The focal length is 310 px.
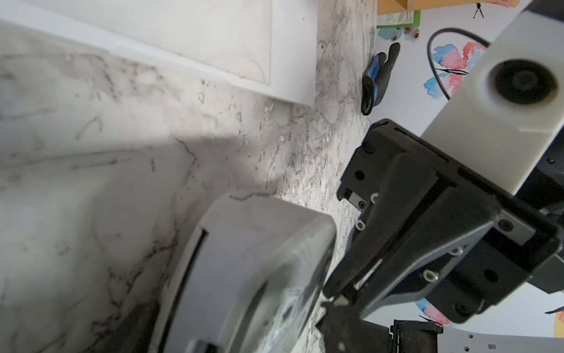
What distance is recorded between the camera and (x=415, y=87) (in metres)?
0.788

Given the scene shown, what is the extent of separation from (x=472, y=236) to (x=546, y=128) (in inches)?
1.91

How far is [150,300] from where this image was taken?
0.102m

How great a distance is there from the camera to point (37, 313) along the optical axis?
66mm

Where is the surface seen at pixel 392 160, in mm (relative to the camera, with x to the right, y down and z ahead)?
(55, -9, 168)

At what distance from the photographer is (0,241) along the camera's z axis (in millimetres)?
57

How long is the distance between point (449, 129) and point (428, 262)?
62mm

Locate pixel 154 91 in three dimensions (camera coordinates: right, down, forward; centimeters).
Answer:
(-4.0, -2.5, 9.0)

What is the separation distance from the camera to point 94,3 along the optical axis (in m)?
0.062

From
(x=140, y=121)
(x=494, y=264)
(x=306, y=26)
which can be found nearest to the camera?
(x=140, y=121)

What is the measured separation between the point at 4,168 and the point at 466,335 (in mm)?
564

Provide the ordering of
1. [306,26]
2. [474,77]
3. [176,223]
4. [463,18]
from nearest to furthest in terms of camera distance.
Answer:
[176,223], [474,77], [306,26], [463,18]

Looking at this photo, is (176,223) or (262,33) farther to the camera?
(262,33)

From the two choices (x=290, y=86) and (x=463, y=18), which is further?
(x=463, y=18)

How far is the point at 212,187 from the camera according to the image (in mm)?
130

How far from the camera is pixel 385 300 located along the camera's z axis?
0.154 m

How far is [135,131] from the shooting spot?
8.6cm

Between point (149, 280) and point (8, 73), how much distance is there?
0.230 feet

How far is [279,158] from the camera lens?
20.5 cm

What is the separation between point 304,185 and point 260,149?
10.1cm

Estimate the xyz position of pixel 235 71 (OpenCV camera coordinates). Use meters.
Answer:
(-0.020, -0.041, 0.123)

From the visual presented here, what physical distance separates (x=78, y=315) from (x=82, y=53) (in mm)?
62

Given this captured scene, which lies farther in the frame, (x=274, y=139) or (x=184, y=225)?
(x=274, y=139)
